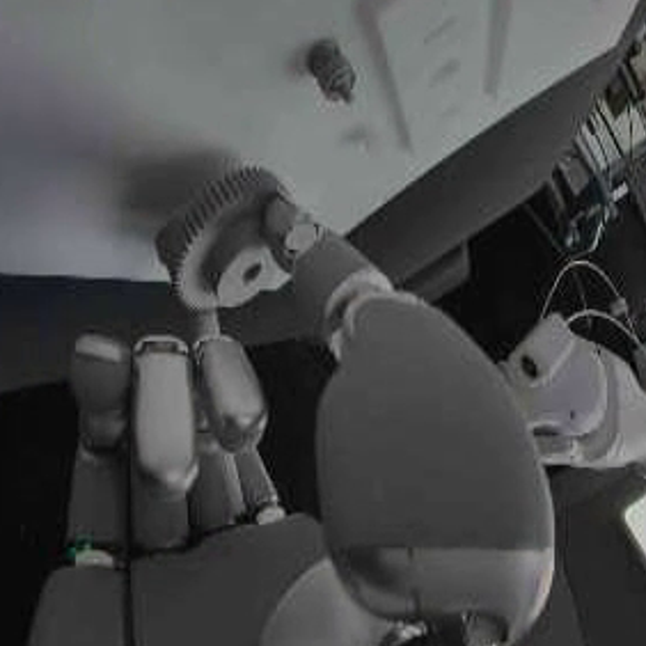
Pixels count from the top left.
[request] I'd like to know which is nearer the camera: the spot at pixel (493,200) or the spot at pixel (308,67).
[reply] the spot at pixel (308,67)
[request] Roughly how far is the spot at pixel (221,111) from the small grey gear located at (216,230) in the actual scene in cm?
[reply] 3.7 cm
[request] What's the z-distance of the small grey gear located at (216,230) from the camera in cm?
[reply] 11.1 cm
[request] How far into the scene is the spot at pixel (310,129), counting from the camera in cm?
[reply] 13.5 cm
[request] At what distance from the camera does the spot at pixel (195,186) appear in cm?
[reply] 12.6 cm
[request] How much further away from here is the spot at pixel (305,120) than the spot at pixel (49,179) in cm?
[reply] 5.4 cm
